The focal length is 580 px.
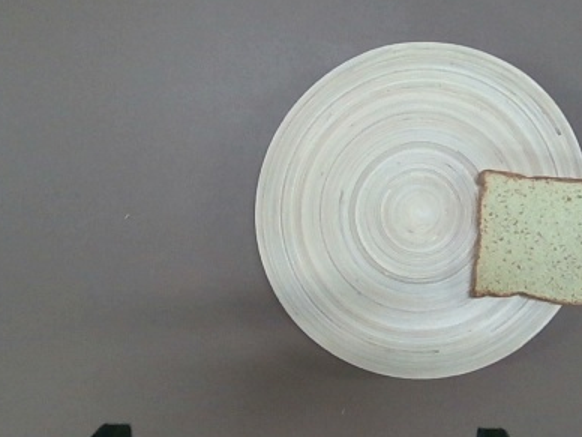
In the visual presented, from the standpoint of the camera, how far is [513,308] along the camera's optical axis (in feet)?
1.698

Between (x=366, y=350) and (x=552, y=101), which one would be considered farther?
(x=366, y=350)

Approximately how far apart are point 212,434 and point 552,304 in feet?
1.140

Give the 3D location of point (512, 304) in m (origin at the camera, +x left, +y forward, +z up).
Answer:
(-0.204, 0.518, -0.079)

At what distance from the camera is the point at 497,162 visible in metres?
0.518

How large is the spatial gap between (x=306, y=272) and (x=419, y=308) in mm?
111

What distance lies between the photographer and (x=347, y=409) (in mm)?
566

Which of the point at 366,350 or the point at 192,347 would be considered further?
the point at 192,347

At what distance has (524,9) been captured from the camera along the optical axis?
1.713ft

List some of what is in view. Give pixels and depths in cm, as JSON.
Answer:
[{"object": "plate", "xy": [390, 287], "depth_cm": 53.8}]

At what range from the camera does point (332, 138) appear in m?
0.521

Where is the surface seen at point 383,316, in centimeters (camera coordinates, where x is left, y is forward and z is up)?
(-8.6, 53.7, -9.1)

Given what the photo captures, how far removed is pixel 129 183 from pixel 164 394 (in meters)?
0.205

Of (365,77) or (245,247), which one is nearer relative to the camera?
(365,77)

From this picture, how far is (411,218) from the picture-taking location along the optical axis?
0.536 meters

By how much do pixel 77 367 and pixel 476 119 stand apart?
44.4cm

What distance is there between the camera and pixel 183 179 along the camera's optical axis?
558mm

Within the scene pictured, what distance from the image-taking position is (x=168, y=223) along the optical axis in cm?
56.3
